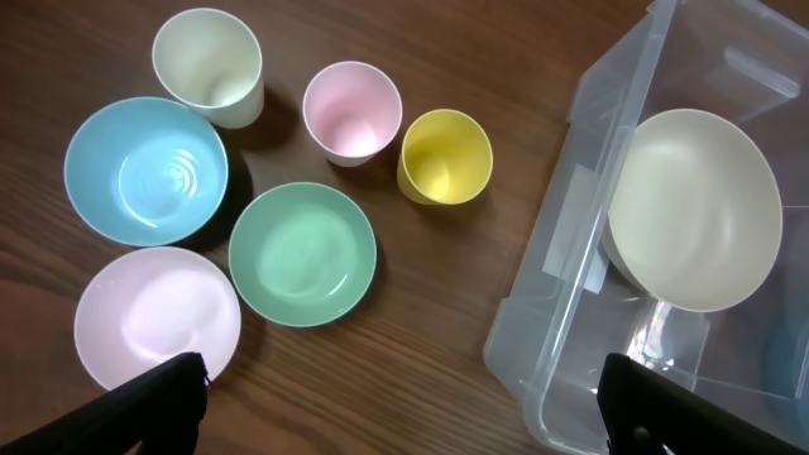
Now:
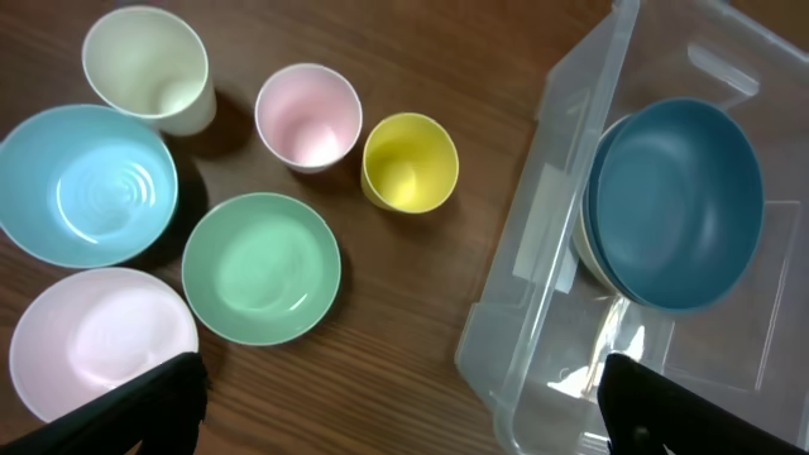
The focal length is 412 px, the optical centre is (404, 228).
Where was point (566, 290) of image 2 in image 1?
[596, 289]
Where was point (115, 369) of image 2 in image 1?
[163, 345]
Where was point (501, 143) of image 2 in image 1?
[533, 143]
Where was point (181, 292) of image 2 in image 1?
[227, 273]
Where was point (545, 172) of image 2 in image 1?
[576, 172]
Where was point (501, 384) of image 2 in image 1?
[531, 371]
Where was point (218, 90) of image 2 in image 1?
[266, 86]
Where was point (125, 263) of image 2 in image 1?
[177, 243]
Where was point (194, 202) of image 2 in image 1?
[239, 192]
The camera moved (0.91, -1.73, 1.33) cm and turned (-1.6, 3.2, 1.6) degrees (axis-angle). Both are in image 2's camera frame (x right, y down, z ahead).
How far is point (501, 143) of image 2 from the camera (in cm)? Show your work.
Same point in image 1: (533, 143)
Lens distortion: small
Without the rotation = (533, 143) rotated by (1.6, -3.2, -1.6) degrees = (506, 129)
Shift in y = 129 − 143 = -14 px
Pixels from centre = 129 − 228 = -99 px
Depth = (focal length × move down − pixels from centre × move ahead) ÷ shift = (412 × (-1.73) − (-99) × 1.33) ÷ (-14) = (-712.76 − (-131.67)) ÷ (-14) = -581.09 ÷ (-14) = 41.5 cm
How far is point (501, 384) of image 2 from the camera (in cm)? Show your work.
Same point in image 1: (531, 371)
Lens distortion: small
Without the rotation = (531, 371) rotated by (1.6, -3.2, -1.6) degrees = (509, 353)
Shift in y = 353 − 384 = -31 px
Pixels from centre = 353 − 228 = 125 px
Depth = (focal length × move down − pixels from centre × move ahead) ÷ shift = (412 × (-1.73) − 125 × 1.33) ÷ (-31) = (-712.76 − 166.25) ÷ (-31) = -879.01 ÷ (-31) = 28.4 cm
